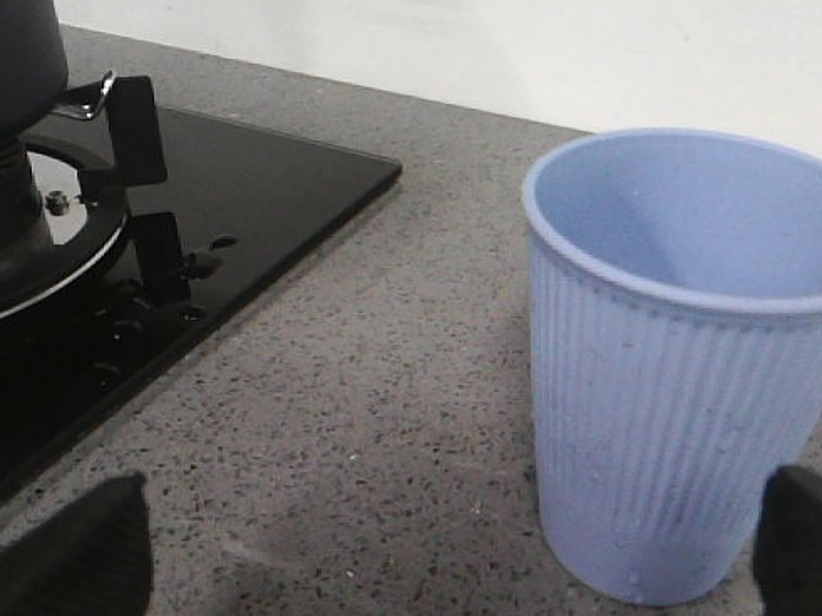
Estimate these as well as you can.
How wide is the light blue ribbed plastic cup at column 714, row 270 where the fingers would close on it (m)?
approximately 0.070 m
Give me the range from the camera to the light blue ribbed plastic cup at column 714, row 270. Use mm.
approximately 224 mm
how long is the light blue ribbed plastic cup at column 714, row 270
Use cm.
approximately 11.6 cm
